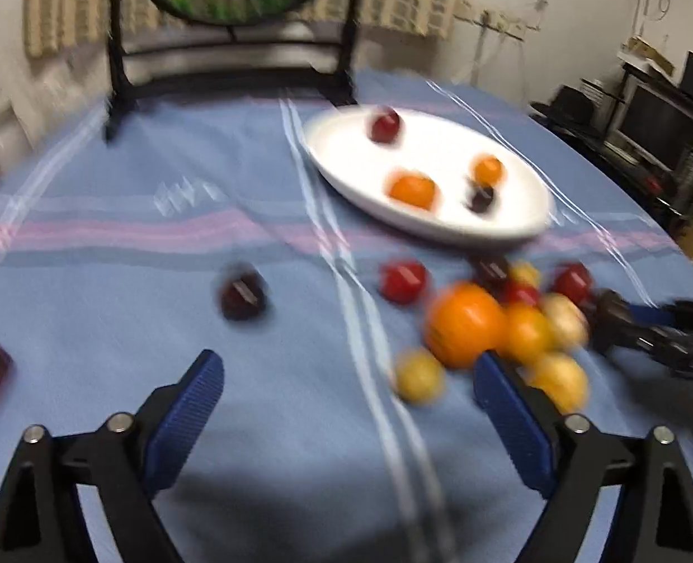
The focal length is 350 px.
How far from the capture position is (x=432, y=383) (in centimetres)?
16.5

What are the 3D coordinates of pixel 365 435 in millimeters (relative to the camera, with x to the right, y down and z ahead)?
(9, 75, 155)

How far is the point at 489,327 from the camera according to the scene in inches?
6.78

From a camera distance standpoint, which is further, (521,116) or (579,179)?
(521,116)

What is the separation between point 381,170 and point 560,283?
0.663 ft

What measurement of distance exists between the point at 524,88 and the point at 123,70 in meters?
1.441

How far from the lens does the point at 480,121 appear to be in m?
0.485

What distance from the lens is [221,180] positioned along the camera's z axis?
29.0 centimetres

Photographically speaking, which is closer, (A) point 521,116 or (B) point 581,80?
(A) point 521,116

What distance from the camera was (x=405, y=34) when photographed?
0.952m

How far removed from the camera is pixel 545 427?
0.067m

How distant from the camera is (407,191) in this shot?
254 mm

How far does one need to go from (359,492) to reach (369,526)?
1.8 centimetres

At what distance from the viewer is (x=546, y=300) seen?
0.690ft

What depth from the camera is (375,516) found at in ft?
0.416

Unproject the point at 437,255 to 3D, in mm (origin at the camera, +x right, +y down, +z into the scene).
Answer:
(70, -19, 258)

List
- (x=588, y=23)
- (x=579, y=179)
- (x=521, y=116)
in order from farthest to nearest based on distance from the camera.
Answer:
(x=588, y=23) > (x=521, y=116) > (x=579, y=179)

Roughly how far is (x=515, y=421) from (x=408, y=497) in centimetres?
8.5

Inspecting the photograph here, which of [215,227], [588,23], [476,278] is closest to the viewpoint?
[476,278]

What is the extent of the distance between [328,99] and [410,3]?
0.631 m

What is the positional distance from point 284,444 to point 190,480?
49 millimetres

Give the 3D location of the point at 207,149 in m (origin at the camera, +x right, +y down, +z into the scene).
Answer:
(-0.150, -0.140, 0.328)
